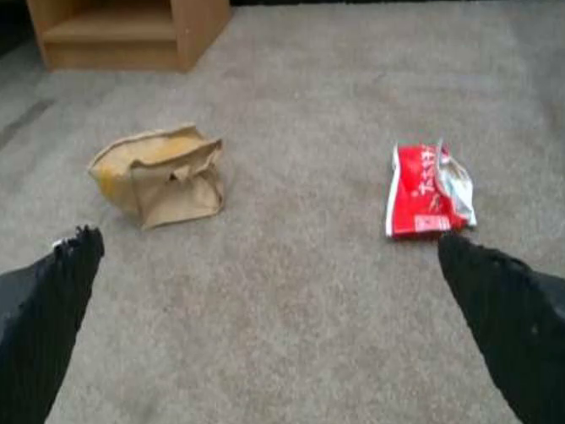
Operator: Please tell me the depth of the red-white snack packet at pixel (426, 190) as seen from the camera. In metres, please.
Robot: Approximately 0.567 m.
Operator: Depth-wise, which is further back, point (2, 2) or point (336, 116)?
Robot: Point (2, 2).
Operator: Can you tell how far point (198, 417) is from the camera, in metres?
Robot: Approximately 0.370 m.
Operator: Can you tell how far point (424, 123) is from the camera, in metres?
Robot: Approximately 0.719 m.
